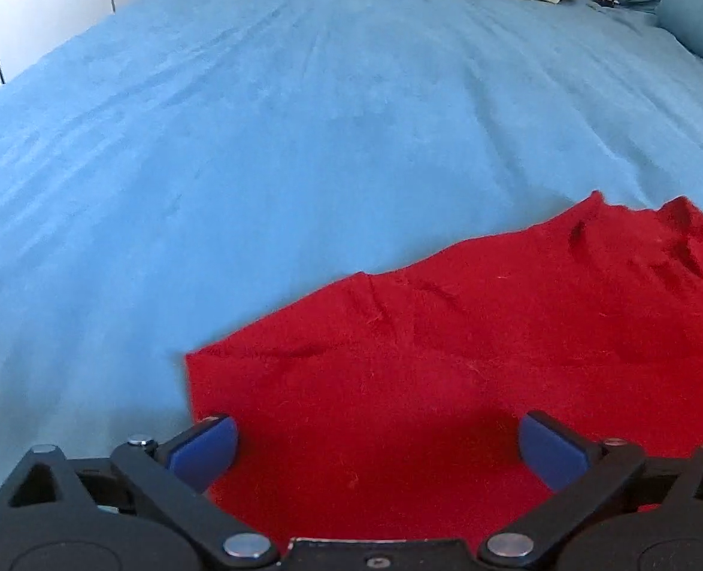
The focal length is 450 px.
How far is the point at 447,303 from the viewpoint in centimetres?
17.0

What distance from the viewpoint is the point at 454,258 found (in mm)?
187

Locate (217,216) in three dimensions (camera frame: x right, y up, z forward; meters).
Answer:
(-0.066, 0.035, 0.212)

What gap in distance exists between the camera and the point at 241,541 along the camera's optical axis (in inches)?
2.36

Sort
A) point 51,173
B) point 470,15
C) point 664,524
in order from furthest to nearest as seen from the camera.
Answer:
point 470,15
point 51,173
point 664,524

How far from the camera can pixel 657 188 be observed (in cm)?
24.3

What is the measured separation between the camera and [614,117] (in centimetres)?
31.5

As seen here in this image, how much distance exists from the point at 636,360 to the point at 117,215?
0.847 feet

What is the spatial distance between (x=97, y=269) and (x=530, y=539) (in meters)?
0.205

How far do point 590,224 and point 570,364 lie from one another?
94mm

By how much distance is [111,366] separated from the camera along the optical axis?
0.503 feet

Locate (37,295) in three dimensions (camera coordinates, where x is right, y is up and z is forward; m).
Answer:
(-0.153, -0.002, 0.177)

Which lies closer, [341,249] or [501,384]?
[501,384]

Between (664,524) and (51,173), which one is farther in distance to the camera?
(51,173)

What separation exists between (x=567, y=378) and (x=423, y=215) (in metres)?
0.104

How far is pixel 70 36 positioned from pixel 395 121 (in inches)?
34.87

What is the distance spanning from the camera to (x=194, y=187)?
22.9 cm

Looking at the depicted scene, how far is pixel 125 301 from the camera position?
0.574ft

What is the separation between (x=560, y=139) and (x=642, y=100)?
19.3 cm

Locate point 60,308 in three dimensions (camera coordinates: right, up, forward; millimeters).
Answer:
(-133, -8, 172)

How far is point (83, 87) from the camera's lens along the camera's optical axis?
350mm

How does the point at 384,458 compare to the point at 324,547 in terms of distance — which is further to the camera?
the point at 384,458

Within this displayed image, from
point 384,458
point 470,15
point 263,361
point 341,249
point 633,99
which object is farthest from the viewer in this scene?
point 470,15
